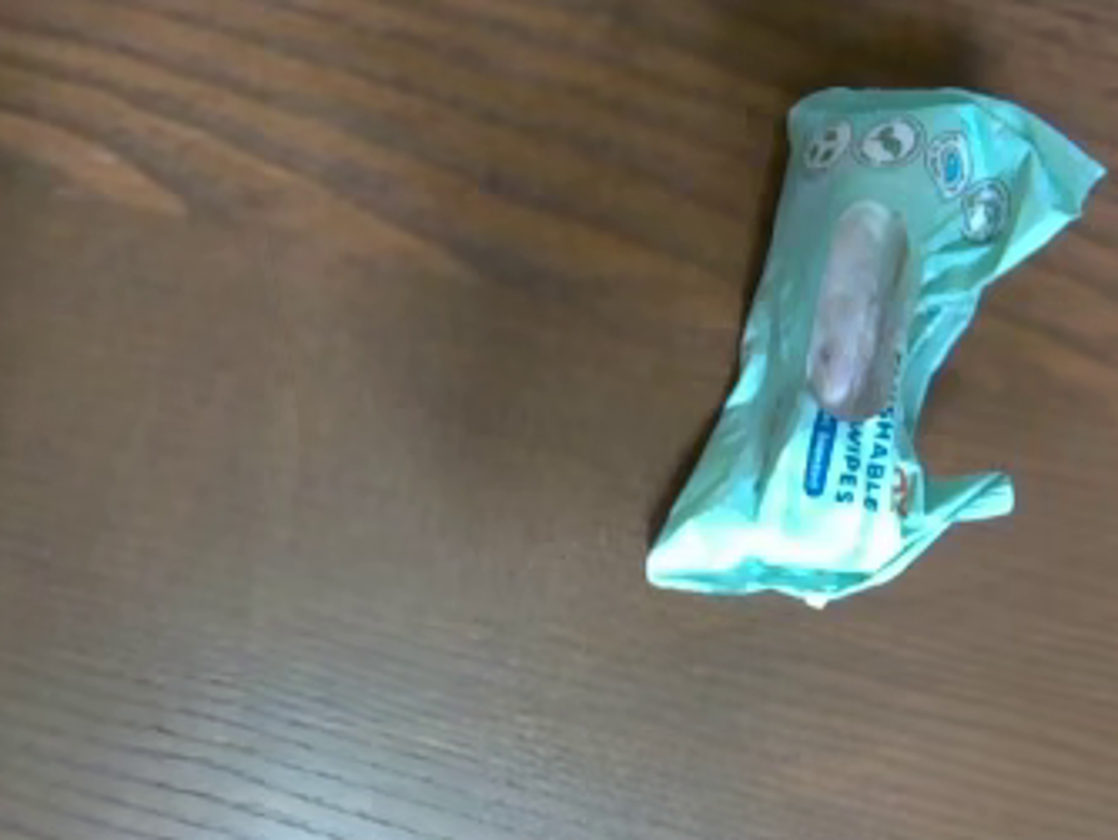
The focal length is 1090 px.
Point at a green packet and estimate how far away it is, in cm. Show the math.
Pixel: (935, 182)
Opposite edges: (807, 601), (970, 95)
Apparent span = √((970 − 807)² + (601 − 95)²) = 532 px
Physical span ≈ 11.1 cm
Depth = focal length × physical span ÷ apparent span = 1090 × 11.1 ÷ 532 = 22.7 cm
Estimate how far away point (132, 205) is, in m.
0.267
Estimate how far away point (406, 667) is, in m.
0.272
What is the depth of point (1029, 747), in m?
0.271
